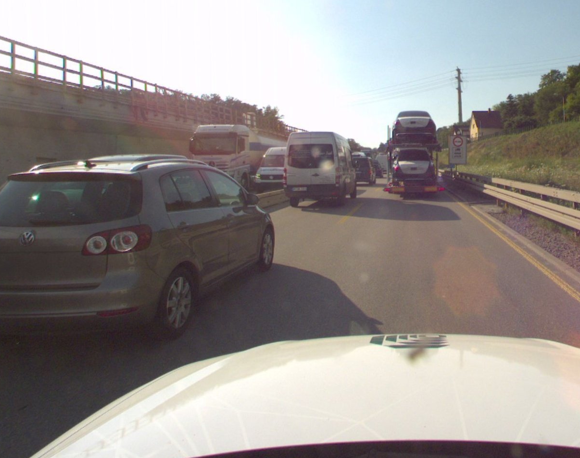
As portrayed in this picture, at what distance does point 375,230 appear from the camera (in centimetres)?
1043

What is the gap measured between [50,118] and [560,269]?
23249mm

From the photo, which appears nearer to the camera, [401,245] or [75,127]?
[401,245]

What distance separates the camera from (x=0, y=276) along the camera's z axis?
3730mm

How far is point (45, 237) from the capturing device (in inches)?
143

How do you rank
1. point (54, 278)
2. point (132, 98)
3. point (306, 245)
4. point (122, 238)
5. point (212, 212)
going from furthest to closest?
point (132, 98)
point (306, 245)
point (212, 212)
point (122, 238)
point (54, 278)

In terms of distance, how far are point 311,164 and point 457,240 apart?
24.6 feet

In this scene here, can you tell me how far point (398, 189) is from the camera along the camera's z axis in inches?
735

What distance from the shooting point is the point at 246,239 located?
249 inches

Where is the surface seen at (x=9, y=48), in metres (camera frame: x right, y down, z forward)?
(-10.69, -7.17, 20.75)

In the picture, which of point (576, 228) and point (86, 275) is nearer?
point (86, 275)

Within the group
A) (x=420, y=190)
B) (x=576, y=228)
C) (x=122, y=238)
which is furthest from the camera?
(x=420, y=190)

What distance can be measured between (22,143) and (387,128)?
16.1 meters

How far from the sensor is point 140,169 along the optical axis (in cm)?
454

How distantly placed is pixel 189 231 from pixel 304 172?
10.8 m

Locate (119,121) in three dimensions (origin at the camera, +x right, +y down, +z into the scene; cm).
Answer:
(-887, -590, 2775)

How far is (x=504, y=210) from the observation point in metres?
12.8

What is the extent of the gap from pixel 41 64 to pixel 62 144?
4.45 meters

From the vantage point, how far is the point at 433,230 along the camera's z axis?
32.8 feet

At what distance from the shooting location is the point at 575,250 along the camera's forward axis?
680 centimetres

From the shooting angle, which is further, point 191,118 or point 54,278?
point 191,118

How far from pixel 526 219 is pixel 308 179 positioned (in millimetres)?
7311

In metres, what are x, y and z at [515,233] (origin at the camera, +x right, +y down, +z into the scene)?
(4.47, 0.15, 8.66)
